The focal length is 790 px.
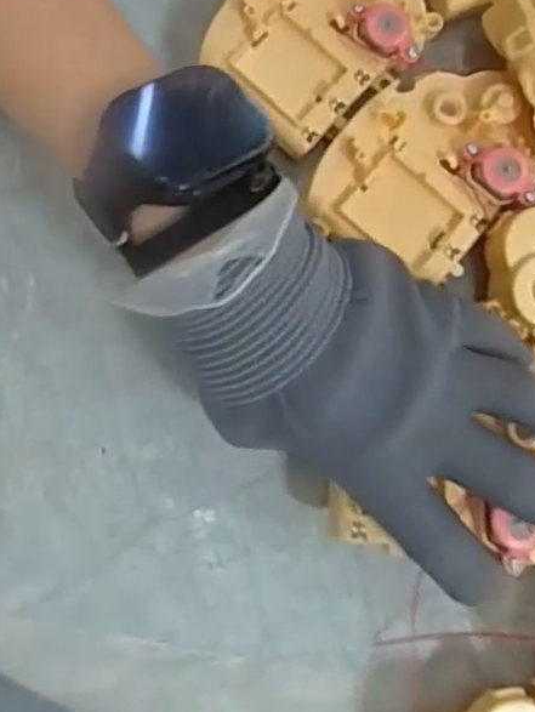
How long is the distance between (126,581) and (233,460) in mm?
62

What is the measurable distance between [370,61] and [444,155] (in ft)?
0.164

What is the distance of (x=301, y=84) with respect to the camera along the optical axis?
1.027 ft

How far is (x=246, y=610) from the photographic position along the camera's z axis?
0.329 metres

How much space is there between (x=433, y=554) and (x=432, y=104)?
0.169 metres

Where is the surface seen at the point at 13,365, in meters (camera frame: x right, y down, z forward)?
(-0.105, 0.003, 0.322)

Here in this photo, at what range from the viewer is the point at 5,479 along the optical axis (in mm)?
320

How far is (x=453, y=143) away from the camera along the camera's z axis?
1.049ft

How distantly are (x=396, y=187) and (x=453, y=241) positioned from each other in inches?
1.20

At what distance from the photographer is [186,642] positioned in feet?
1.063

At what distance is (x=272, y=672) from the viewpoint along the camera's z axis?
0.327m

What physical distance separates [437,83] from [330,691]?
241 millimetres

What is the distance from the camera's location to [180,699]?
1.057ft

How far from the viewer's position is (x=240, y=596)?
0.329 m

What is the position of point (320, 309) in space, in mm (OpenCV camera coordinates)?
(16, -16, 252)

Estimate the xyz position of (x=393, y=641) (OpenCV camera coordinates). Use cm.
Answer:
(4.5, 10.4, 32.9)

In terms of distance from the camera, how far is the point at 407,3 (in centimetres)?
32.1

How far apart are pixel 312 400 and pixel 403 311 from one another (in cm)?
4.1
